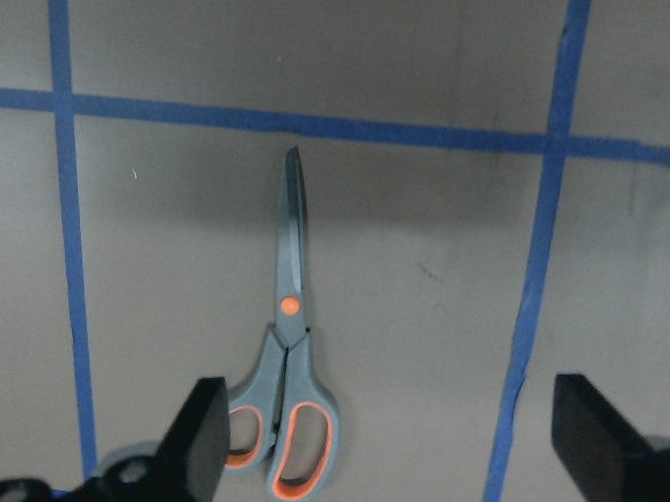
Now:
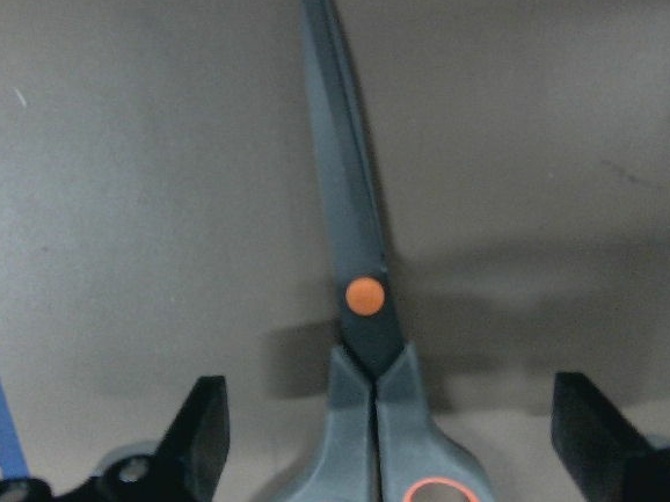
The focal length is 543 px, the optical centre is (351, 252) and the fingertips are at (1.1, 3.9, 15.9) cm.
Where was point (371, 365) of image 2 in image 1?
[287, 339]
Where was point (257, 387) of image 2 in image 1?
[226, 342]
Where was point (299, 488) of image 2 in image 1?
[239, 395]
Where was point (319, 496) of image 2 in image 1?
[249, 402]
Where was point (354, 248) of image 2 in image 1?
[289, 282]
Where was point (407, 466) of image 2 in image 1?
[296, 394]
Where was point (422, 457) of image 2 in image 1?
[305, 390]
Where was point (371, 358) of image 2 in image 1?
[288, 336]
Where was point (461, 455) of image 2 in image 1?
[325, 392]
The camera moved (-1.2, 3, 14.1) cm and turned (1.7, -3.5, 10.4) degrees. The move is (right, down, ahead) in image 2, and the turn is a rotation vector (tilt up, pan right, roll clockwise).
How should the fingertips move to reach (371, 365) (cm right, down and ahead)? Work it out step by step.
Same point in image 1: (287, 339)
Lens distortion: small
Without the rotation = (287, 339) rotated by (-1.7, 3.5, -10.4) degrees = (338, 362)
Parallax in x = 338 - 371 = -33 px
Pixels from centre = 338 - 351 = -13 px
Depth = (focal length × move right - pixels from centre × move ahead) / parallax = (543 × (-1.2) - (-13) × 14.1) / (-33) = (-651.6 - (-183.3)) / (-33) = -468.3 / (-33) = 14.2 cm
Right of the camera = (x - centre x) × depth / focal length = (371 - 351) × 14.2 / 543 = 0.5 cm
Down from the camera = (y - centre y) × depth / focal length = (365 - 252) × 14.2 / 543 = 3.0 cm
From the fingertips = (right, down, depth) - fingertips = (0.5, 3.0, 14.2) - (1.1, 3.9, 15.9) = (-0.6, -0.9, -1.7) cm
Between the fingers? maybe
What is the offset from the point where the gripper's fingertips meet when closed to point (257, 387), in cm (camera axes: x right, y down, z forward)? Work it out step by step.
Same point in image 1: (226, 342)
Lens distortion: small
Without the rotation = (226, 342) rotated by (-1.7, 3.5, -10.4) degrees = (279, 376)
Parallax in x = 279 - 257 = 22 px
Pixels from centre = 279 - 351 = -72 px
Depth = (focal length × move right - pixels from centre × move ahead) / parallax = (543 × (-1.2) - (-72) × 14.1) / 22 = (-651.6 - (-1015.2)) / 22 = 363.6 / 22 = 16.5 cm
Right of the camera = (x - centre x) × depth / focal length = (257 - 351) × 16.5 / 543 = -2.9 cm
Down from the camera = (y - centre y) × depth / focal length = (387 - 252) × 16.5 / 543 = 4.1 cm
From the fingertips = (right, down, depth) - fingertips = (-2.9, 4.1, 16.5) - (1.1, 3.9, 15.9) = (-4.0, 0.2, 0.6) cm
Between the fingers? maybe
